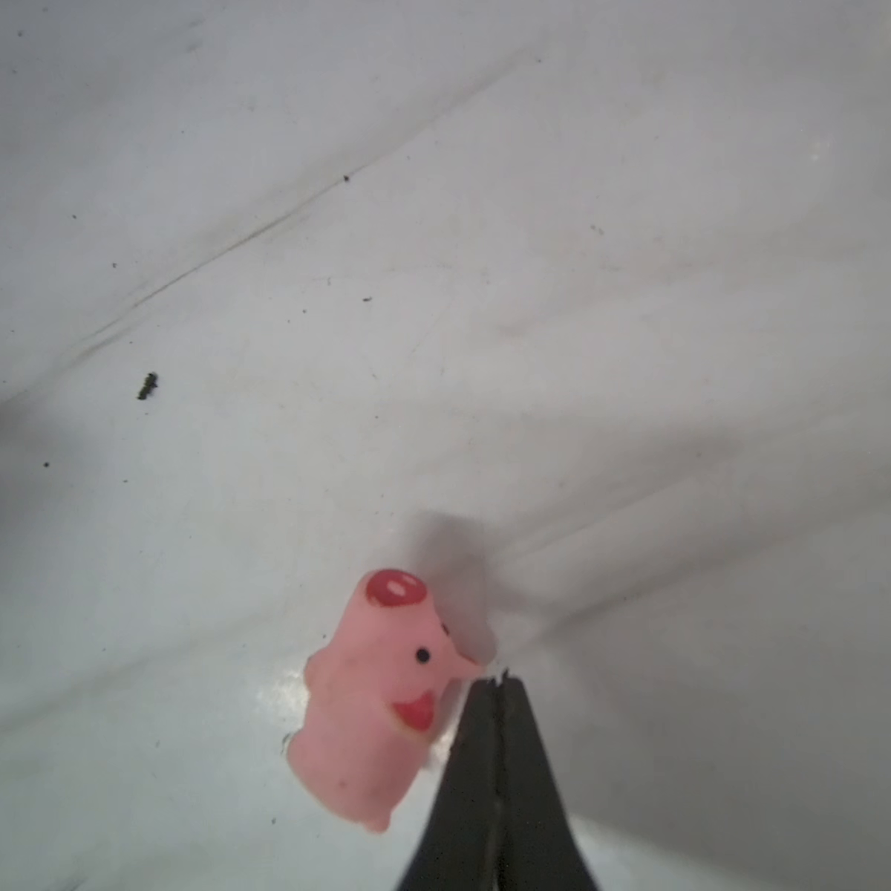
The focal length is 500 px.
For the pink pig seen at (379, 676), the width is 3.0cm.
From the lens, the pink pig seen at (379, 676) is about 10.1cm away.
